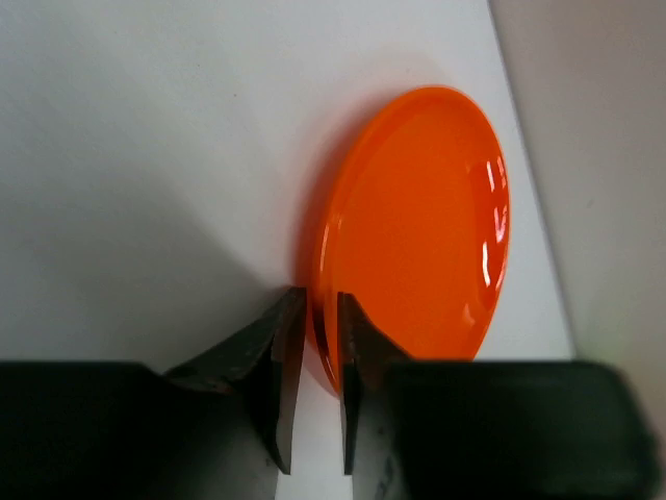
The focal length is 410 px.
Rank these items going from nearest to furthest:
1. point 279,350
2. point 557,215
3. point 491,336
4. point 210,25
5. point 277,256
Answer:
point 279,350, point 210,25, point 277,256, point 491,336, point 557,215

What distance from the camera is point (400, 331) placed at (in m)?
0.183

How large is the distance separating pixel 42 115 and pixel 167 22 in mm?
39

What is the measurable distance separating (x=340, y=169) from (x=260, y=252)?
4.0 cm

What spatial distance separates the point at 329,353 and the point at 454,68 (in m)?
0.150

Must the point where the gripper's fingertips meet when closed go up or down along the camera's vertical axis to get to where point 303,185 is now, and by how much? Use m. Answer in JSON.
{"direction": "up", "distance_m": 0.040}

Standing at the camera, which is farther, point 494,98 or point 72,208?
point 494,98

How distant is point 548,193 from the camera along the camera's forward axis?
0.308 metres

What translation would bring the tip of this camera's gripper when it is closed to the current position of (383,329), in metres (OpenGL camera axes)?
(0.027, -0.015, -0.024)

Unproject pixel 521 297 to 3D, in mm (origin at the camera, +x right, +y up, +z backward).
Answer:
(144, -33, -311)

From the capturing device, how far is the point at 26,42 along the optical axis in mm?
85

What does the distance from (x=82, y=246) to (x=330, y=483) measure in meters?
0.144

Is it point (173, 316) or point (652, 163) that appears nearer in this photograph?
point (173, 316)

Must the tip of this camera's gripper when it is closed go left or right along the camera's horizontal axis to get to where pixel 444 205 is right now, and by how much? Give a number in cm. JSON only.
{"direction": "right", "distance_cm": 5.9}

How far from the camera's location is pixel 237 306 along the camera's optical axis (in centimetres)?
13.1

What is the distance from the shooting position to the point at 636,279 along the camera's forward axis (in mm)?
324

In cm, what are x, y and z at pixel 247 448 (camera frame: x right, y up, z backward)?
(-1.3, -3.0, -6.3)

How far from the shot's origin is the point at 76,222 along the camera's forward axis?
9.6cm

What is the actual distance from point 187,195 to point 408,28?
12.0 centimetres

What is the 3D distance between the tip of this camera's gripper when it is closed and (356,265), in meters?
0.020

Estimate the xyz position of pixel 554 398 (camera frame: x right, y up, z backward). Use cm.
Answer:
(1.8, -1.2, -3.2)

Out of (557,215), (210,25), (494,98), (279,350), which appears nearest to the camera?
(279,350)

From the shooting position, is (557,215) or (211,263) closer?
(211,263)

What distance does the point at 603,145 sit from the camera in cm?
25.3

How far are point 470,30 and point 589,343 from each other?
376 mm

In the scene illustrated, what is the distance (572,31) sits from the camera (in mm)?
214

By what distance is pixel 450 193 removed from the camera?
196 mm
